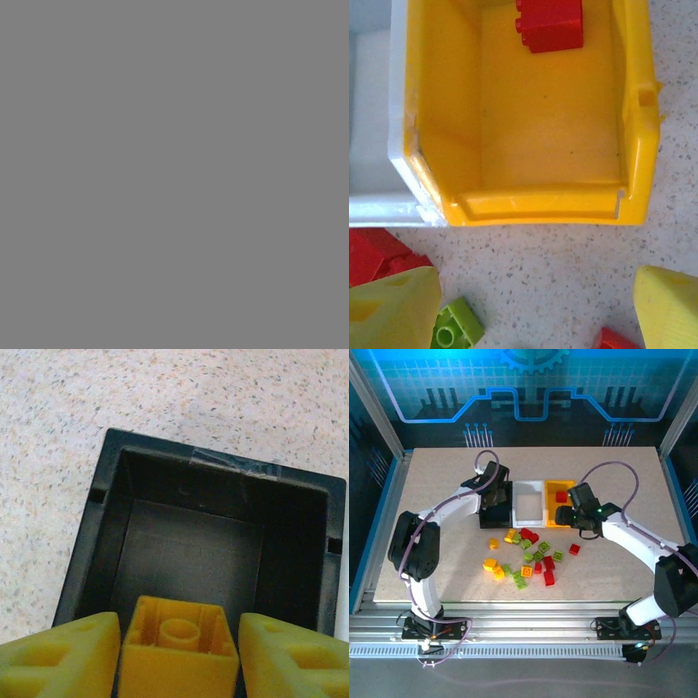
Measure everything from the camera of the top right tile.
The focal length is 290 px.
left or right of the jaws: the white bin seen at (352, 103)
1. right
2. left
2
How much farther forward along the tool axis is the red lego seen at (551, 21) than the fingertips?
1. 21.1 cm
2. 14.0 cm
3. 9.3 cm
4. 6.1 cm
2
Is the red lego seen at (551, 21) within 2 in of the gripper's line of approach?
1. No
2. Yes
1
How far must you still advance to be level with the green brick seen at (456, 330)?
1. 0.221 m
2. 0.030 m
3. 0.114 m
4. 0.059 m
4
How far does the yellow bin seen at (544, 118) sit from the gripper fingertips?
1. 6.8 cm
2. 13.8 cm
2
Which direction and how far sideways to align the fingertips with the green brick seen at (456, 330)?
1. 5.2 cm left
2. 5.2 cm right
1
